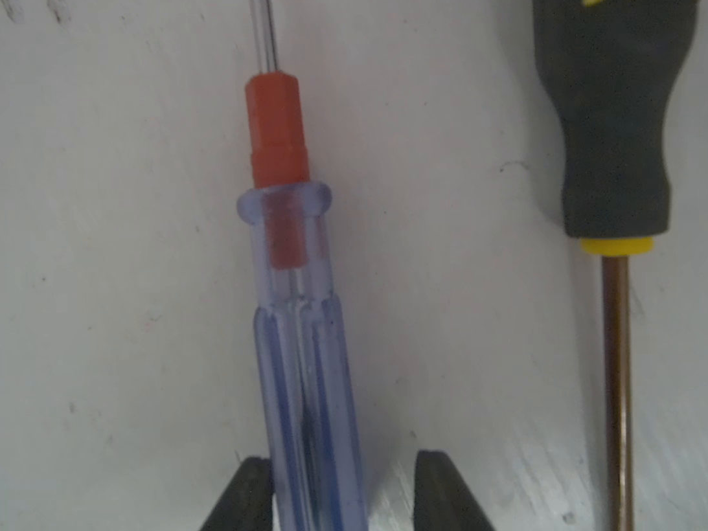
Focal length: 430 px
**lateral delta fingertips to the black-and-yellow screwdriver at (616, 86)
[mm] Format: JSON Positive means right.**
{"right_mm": 51}

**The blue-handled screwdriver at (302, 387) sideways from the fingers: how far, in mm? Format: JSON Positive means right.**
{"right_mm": -7}

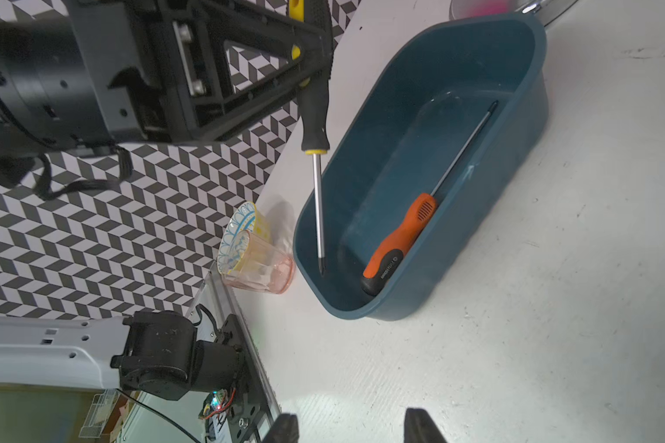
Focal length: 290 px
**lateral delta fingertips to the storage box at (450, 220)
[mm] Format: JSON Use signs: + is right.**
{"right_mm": 76}

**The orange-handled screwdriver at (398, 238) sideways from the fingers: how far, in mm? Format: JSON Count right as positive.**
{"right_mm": 56}

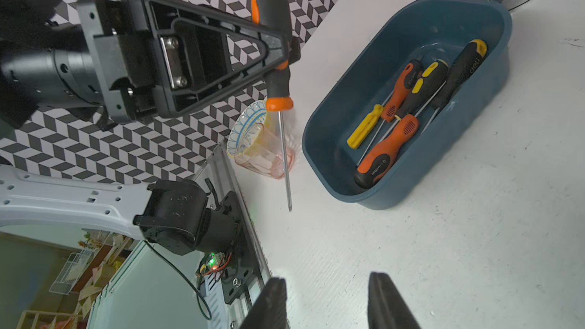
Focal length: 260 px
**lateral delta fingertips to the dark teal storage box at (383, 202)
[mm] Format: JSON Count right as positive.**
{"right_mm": 70}

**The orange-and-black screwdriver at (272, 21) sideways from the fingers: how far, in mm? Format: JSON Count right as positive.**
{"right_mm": -28}

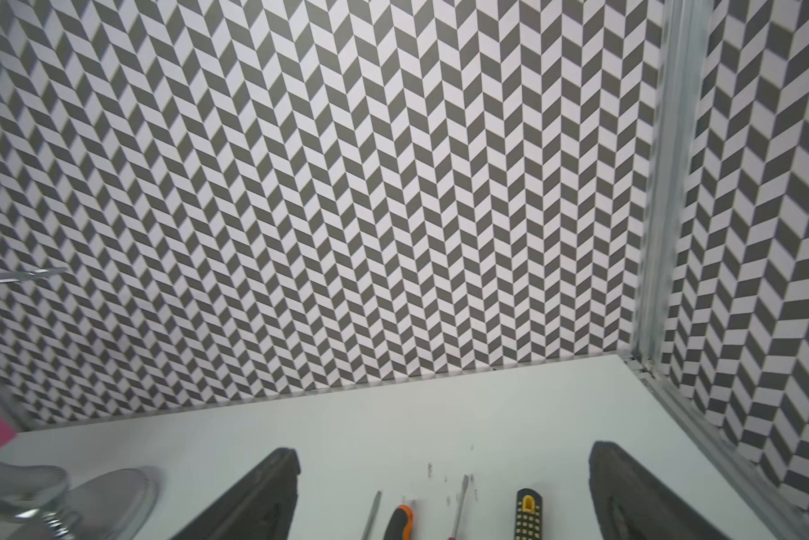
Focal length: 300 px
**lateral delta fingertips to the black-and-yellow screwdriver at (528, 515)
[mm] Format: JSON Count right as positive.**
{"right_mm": 90}

